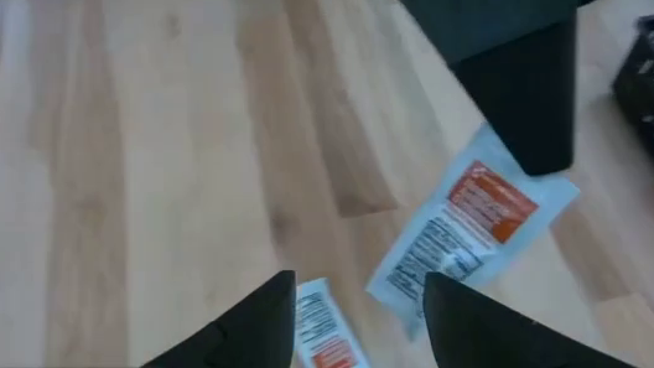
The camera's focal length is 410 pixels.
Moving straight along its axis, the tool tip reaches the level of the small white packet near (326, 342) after 4 inches.
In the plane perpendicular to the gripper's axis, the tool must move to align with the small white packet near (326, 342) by 0 inches to the left and 3 inches down.
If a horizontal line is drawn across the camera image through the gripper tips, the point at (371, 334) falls below it.
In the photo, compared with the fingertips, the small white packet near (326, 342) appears lower.
